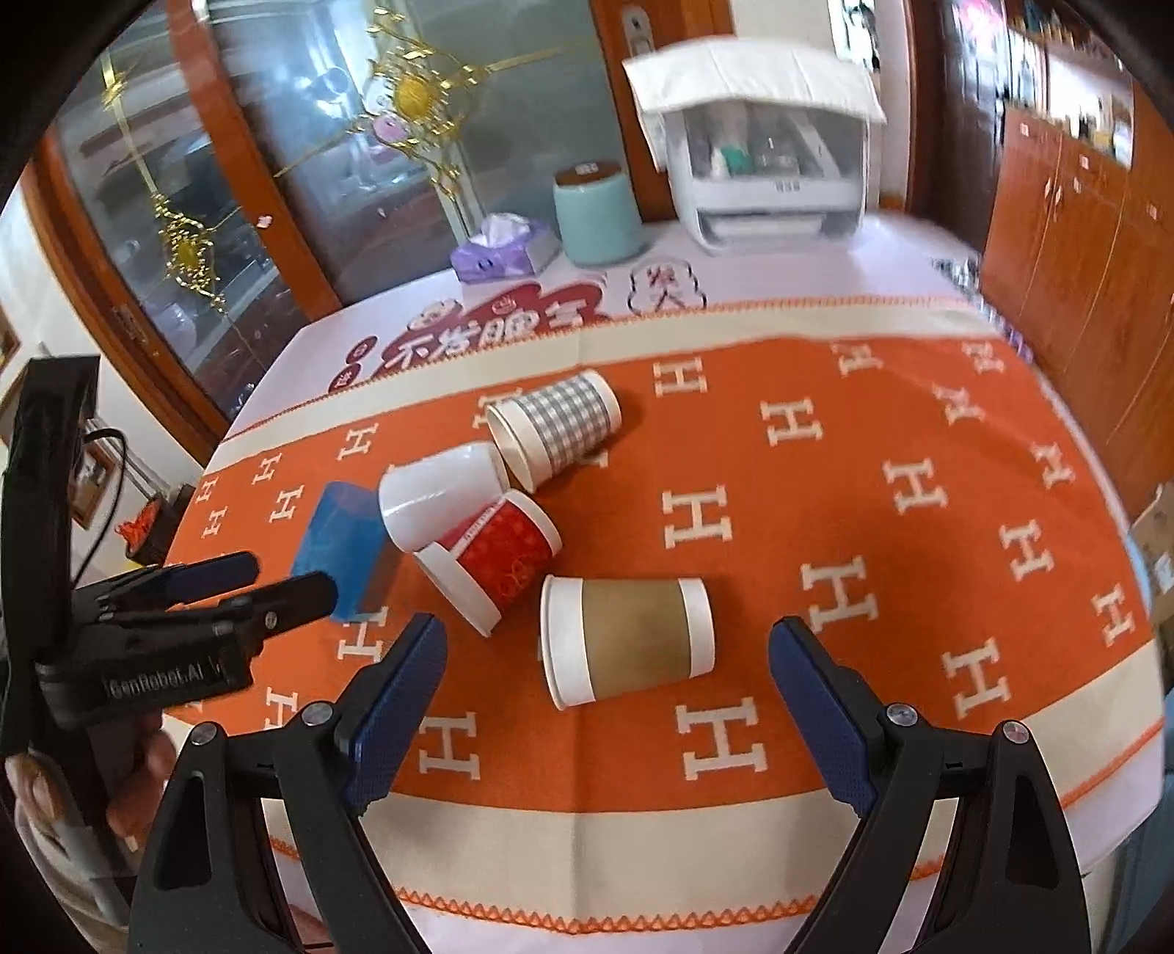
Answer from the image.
If a depth image from this camera shows near things brighter, would the teal canister appear darker than the white cup at x=437, y=500?
Answer: Yes.
In pixel coordinates with the origin at the top-left and y increasing downward, which has the smaller y value: the teal canister or the brown-sleeved paper cup at x=628, y=639?
Answer: The teal canister.
Does reaching the white cup at x=437, y=500 with the camera take a longer move than reaching the teal canister?
Answer: No.
